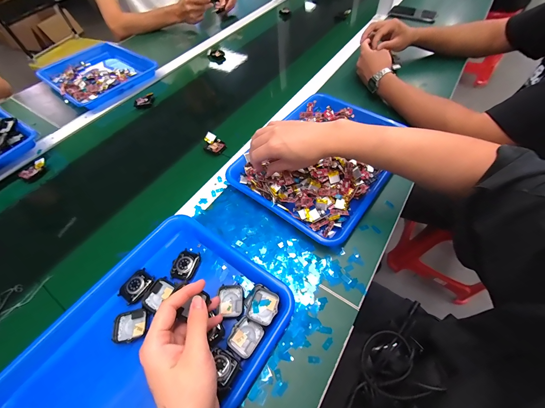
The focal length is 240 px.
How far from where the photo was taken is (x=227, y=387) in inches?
10.72

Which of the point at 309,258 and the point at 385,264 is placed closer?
the point at 309,258

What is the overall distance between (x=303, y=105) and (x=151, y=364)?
527 millimetres

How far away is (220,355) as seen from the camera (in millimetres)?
294

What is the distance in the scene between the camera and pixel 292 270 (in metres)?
0.363

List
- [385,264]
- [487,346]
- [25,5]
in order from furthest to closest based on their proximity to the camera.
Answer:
[25,5] > [385,264] > [487,346]

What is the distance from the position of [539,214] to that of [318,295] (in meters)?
0.257

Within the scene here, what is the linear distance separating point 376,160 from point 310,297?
0.721 ft

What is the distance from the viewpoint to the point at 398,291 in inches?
41.08

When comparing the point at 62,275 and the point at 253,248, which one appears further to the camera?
the point at 62,275

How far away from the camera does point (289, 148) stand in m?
0.348

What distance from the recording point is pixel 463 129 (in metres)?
0.458

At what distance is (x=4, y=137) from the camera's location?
1.639ft

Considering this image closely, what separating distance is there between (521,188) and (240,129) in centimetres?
137.8

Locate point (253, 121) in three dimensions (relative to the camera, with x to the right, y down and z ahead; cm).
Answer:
(-11.7, -50.1, 143.3)

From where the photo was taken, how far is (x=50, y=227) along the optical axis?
88.4 cm

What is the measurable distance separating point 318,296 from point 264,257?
3.91 inches

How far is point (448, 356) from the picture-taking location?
33.6cm

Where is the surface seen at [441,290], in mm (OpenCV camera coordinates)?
(675, 347, 938)

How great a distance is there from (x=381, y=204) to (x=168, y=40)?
37.56 inches

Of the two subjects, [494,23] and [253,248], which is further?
[494,23]

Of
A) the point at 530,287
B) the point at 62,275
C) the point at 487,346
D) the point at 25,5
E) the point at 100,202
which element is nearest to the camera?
the point at 530,287

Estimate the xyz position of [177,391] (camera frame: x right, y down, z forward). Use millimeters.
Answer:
(-80, 158, 198)
